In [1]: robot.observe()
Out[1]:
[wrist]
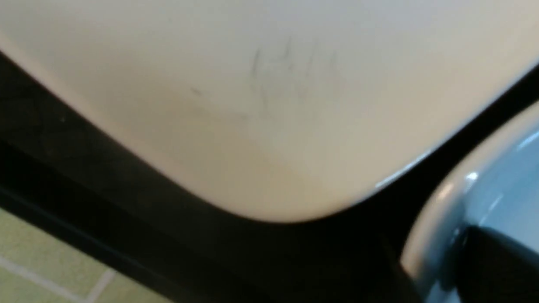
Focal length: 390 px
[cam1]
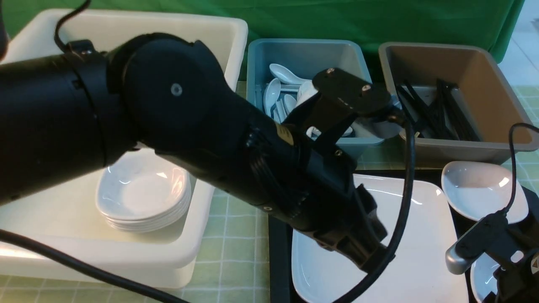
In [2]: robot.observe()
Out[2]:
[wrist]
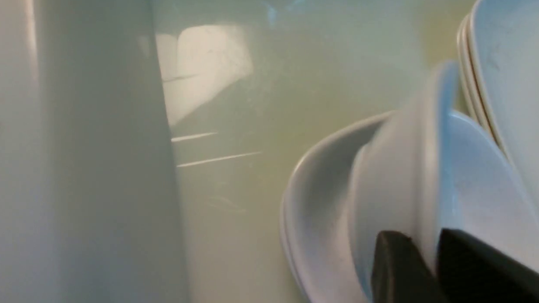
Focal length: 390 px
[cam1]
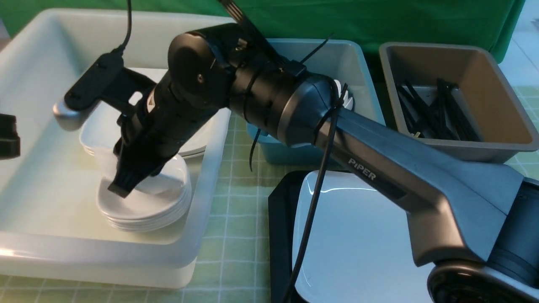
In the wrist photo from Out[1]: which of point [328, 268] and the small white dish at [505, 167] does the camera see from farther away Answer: Point [328, 268].
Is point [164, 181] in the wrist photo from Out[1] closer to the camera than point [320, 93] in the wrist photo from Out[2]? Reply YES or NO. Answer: YES.
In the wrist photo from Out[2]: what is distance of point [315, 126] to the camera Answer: 27.5 cm.
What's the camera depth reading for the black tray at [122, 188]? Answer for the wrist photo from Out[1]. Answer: 11.8 cm.
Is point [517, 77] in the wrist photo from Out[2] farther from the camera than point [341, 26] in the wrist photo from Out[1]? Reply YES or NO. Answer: YES.
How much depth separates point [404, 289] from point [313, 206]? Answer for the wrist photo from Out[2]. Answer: 15.6 cm.
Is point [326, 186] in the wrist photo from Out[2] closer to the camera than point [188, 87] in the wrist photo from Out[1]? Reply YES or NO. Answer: NO.
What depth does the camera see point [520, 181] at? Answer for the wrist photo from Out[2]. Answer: 23.7 cm.
